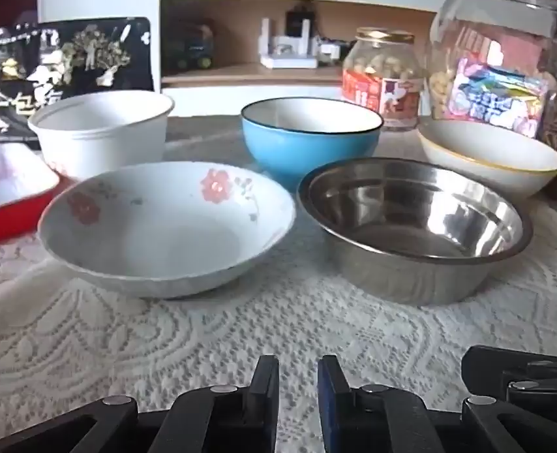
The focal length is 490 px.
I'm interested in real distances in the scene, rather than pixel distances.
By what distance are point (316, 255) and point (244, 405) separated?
11.21 inches

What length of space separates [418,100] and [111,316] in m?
0.562

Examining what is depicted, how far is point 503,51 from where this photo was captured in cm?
60.8

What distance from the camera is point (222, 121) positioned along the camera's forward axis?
68.6 centimetres

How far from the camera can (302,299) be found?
327 mm

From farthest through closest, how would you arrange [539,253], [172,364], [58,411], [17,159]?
1. [17,159]
2. [539,253]
3. [172,364]
4. [58,411]

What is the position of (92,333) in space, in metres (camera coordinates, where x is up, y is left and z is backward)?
(-0.065, 0.115, -0.281)

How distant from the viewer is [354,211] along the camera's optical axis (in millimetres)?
400

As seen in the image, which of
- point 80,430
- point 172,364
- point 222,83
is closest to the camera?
point 80,430

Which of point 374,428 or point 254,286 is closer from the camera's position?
point 374,428

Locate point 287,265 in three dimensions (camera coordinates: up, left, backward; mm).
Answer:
(-29, -7, -362)

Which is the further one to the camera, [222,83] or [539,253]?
[222,83]

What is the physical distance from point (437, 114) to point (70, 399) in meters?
0.633

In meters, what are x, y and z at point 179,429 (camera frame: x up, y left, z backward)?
(-0.035, 0.018, -0.079)

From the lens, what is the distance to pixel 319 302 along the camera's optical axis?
1.061 feet

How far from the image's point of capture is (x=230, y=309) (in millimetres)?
313

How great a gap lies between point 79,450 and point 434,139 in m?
0.485

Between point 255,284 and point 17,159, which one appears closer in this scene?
point 255,284

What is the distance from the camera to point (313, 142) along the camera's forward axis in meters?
0.421

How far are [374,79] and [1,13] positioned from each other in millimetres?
1663

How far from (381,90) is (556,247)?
355 millimetres

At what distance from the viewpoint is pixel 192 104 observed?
179.7 cm

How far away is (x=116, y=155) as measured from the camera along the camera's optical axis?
0.416 meters
